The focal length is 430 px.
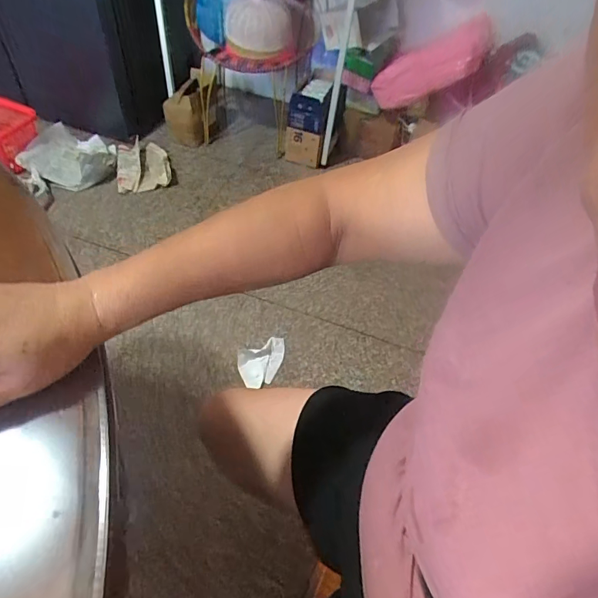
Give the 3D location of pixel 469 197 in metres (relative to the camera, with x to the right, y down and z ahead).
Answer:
(0.101, -0.060, 0.256)

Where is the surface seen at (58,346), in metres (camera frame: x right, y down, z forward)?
(-0.159, 0.032, 0.285)

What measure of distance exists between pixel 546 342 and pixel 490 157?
10.6 cm

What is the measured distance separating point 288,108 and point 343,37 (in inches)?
13.84

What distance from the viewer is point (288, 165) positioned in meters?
1.637

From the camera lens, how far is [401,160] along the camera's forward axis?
310 mm

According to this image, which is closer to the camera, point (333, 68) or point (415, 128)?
point (333, 68)

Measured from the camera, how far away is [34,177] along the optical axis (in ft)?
4.657

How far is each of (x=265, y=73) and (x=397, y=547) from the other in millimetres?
1422

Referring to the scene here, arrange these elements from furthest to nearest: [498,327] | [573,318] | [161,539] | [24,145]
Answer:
[24,145], [161,539], [498,327], [573,318]

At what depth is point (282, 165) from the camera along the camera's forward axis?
161.2cm

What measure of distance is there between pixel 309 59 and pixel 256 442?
1314mm

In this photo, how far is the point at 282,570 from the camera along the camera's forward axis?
0.866 metres

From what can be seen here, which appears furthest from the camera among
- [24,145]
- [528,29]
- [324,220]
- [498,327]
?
[24,145]

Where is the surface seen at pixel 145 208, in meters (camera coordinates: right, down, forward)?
(-0.539, -0.318, 1.524)

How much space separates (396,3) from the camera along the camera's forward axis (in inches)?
51.96

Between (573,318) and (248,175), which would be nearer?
(573,318)

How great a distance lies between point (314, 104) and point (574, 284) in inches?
55.42

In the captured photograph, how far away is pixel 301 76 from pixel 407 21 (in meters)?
0.375

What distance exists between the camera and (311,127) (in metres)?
1.502

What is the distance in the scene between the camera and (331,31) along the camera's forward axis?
1281mm

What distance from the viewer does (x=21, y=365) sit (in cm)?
27.1

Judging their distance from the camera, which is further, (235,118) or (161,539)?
(235,118)
